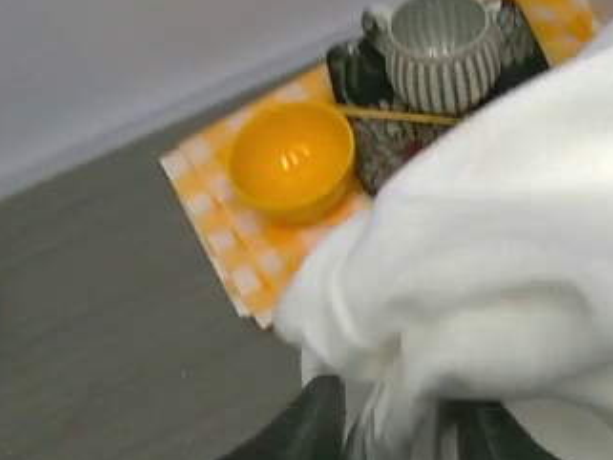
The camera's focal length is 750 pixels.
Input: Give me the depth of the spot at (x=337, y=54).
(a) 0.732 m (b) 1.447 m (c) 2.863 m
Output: (a)
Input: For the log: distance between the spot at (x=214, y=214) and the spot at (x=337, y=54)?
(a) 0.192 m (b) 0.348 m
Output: (a)
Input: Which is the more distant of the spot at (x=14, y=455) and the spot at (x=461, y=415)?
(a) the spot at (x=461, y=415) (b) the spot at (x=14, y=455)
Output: (b)
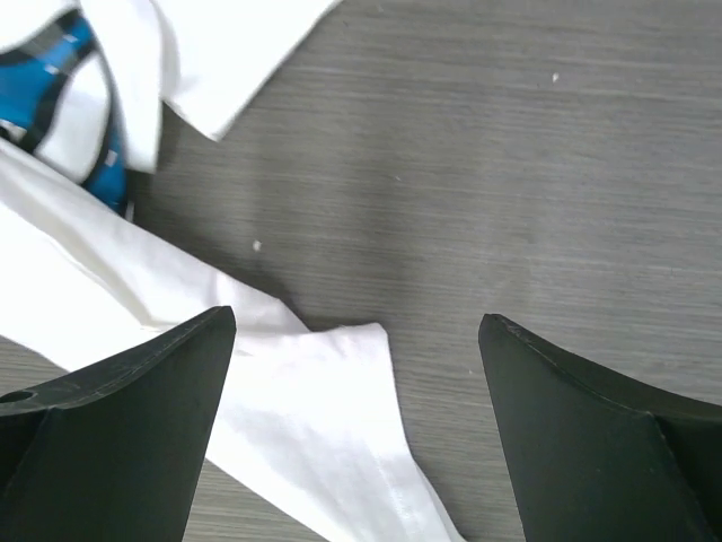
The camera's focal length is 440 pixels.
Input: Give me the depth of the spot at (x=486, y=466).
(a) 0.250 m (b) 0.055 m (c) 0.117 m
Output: (a)
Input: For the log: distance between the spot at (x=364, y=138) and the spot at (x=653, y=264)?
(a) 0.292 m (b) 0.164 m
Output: (b)
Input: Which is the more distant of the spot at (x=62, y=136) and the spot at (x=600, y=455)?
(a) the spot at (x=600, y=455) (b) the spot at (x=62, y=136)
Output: (b)
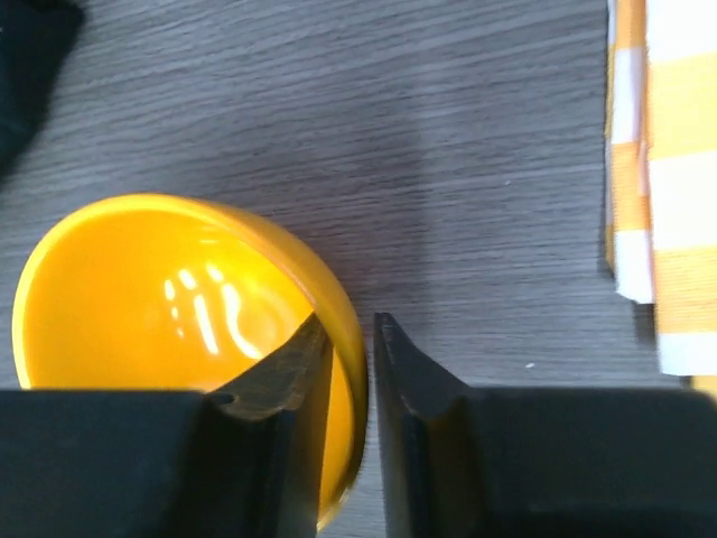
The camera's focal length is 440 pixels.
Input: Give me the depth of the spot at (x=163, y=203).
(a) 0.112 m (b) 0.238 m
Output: (a)
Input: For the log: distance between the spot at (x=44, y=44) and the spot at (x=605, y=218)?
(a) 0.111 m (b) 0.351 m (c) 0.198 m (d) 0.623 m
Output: (c)
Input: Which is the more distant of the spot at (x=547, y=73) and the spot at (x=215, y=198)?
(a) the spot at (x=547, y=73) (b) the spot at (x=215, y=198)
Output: (b)
